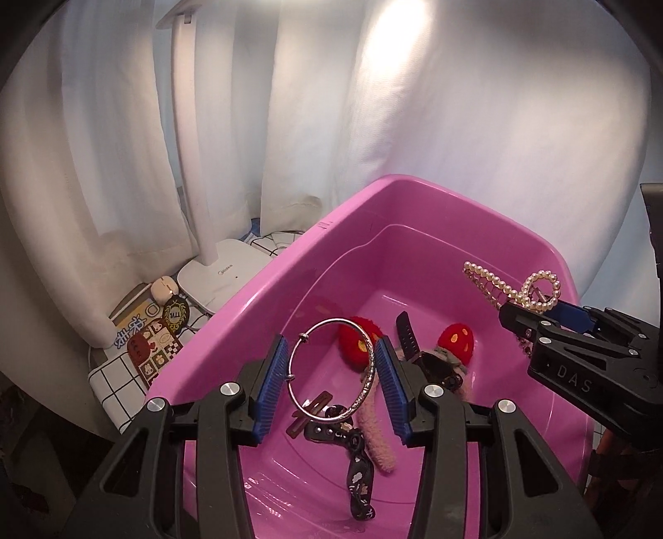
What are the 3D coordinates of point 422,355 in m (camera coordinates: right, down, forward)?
(0.109, 0.094, 0.282)

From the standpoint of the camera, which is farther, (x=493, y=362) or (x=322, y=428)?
(x=493, y=362)

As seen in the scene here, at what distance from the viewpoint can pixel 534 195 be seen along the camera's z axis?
227 mm

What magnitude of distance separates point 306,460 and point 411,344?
0.602 ft

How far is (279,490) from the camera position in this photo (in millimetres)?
188

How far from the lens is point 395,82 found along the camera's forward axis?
17.9 centimetres

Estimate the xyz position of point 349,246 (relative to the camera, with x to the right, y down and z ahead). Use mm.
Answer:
(17, -29, 237)

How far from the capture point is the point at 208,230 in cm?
34.9

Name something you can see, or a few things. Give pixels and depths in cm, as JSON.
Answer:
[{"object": "pink tub", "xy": [414, 199], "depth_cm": 29.3}]

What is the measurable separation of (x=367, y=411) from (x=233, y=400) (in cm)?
21.7

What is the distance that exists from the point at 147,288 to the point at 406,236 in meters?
0.424

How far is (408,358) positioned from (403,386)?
0.217 meters

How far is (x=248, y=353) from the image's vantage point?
0.479 ft

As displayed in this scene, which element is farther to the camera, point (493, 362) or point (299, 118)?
point (299, 118)

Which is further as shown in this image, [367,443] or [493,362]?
[493,362]

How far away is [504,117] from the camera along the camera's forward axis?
0.208m

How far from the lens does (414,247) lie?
329 mm

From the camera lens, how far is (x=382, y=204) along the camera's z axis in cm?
26.7
